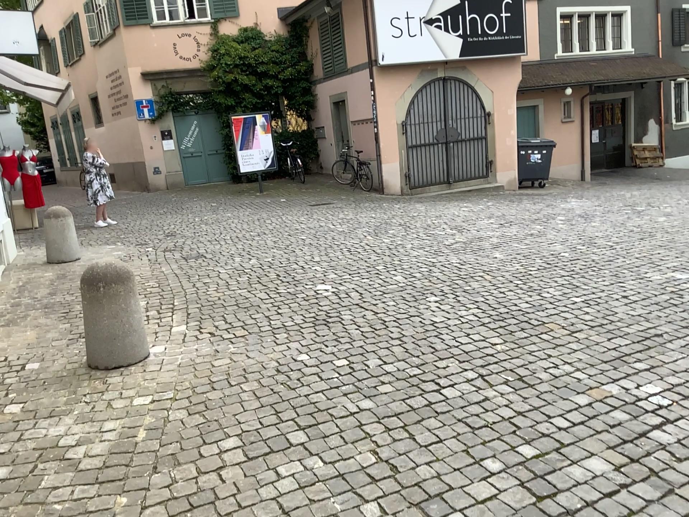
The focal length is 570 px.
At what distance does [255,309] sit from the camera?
15.4 feet

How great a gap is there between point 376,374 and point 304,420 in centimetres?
65

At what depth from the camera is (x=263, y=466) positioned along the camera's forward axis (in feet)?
8.30

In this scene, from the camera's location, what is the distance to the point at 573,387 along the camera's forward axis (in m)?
3.10

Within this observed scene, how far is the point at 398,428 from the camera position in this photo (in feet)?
9.13

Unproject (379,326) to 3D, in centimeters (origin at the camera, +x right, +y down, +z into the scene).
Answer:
(30, 49, 418)

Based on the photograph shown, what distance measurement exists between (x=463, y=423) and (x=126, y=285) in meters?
2.30

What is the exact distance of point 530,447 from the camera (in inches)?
101

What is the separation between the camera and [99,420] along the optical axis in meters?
3.00

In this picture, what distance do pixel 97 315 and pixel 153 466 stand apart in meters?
1.45

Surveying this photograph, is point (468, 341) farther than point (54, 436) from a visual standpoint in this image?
Yes

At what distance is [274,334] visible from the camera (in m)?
4.13

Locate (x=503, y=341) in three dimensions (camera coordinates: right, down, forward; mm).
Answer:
(1087, 549, 3766)

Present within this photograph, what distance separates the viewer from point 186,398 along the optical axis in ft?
10.5

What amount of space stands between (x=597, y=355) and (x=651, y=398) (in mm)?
574

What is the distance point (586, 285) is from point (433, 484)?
126 inches

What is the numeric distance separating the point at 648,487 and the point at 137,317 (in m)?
3.03

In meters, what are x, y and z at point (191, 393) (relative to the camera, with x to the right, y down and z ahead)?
(-0.84, 0.77, 3.25)

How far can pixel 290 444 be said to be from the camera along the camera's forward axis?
106 inches
